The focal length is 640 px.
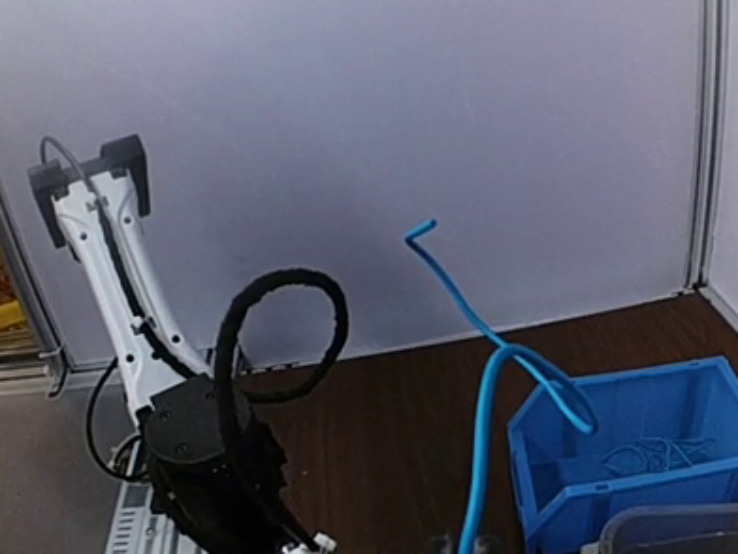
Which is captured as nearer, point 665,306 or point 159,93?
point 159,93

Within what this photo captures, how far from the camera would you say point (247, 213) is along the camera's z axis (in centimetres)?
83.9

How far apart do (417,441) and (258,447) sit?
0.440m

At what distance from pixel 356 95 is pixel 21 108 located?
0.448 m

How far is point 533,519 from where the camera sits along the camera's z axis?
544 mm

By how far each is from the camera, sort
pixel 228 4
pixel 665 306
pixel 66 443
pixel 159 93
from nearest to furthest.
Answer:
pixel 228 4
pixel 159 93
pixel 66 443
pixel 665 306

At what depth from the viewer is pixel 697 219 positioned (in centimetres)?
88.5

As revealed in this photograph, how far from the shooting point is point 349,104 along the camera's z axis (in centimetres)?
77.4

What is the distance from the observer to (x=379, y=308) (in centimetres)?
92.4

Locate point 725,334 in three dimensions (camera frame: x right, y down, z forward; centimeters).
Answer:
(49.3, 8.8, 79.3)

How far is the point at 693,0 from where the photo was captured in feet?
2.373

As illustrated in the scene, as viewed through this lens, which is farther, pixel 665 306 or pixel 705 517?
pixel 665 306

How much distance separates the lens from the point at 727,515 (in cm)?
42.2

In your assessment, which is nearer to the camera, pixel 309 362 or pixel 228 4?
pixel 228 4

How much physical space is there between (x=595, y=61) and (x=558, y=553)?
599mm

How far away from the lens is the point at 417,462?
705 millimetres

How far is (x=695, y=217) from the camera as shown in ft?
2.900

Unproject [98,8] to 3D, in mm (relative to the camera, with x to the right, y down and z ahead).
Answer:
(-339, -316, 688)

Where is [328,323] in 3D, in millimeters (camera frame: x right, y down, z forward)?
(-58, 66, 917)

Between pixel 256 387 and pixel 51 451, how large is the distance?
1.009 ft

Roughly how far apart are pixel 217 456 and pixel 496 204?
0.637 m

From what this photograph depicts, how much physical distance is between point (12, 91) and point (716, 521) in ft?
2.978

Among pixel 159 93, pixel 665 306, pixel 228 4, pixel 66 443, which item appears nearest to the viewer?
pixel 228 4
